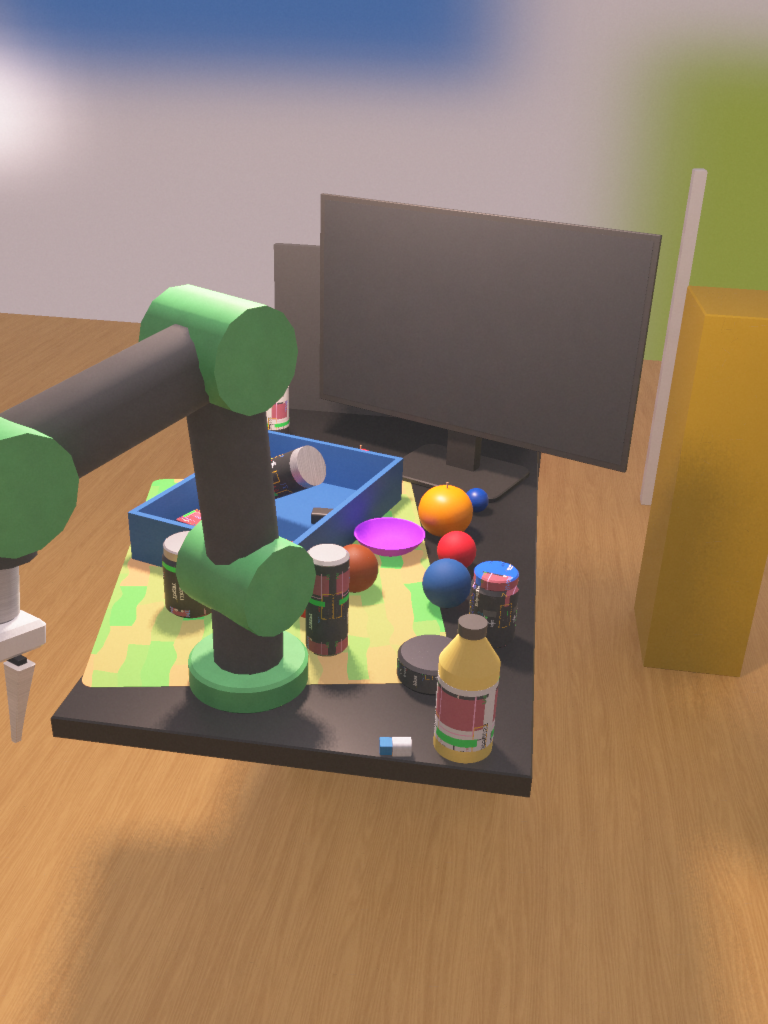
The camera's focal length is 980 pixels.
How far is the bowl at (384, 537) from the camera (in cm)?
148.4
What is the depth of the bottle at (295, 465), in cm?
144.6
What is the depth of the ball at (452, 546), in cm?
139.3
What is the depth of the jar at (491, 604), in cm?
121.4
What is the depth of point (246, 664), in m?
1.10
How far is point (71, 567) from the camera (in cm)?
326.4
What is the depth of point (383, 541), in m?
1.49
